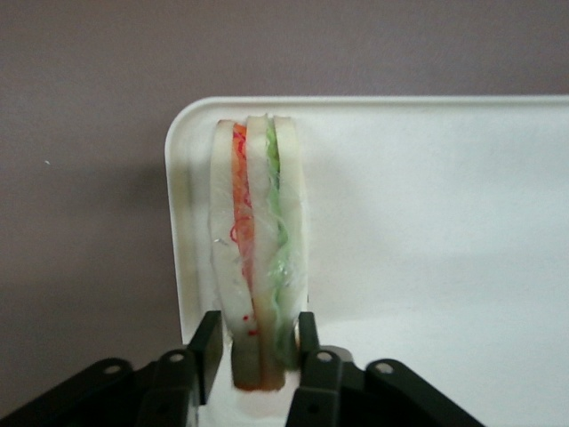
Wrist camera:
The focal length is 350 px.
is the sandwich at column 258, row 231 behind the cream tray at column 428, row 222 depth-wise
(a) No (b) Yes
(a) No
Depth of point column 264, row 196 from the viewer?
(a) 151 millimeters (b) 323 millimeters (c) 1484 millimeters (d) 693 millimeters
(a) 151 millimeters
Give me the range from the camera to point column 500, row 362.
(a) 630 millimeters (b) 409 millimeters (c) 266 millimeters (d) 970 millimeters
(c) 266 millimeters
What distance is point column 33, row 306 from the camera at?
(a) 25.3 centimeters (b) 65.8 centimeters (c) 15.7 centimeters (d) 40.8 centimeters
(a) 25.3 centimeters
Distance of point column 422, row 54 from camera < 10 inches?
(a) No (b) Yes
(b) Yes
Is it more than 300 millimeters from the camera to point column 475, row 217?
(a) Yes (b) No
(b) No
